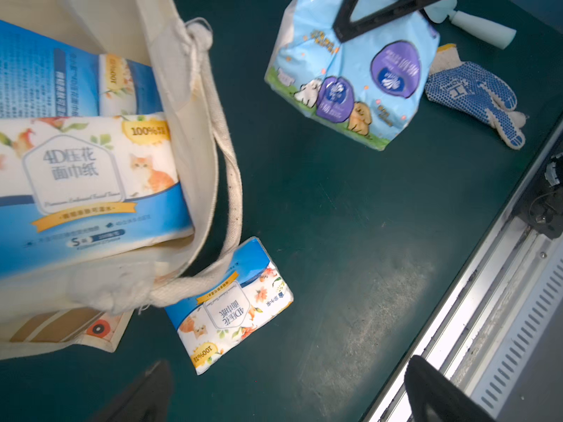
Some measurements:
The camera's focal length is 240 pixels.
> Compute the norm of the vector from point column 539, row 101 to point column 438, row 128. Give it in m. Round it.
0.20 m or so.
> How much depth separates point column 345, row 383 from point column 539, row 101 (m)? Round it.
Roughly 0.11 m farther from the camera.
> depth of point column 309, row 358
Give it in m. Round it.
0.31 m or so.
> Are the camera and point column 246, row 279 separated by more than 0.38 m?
No
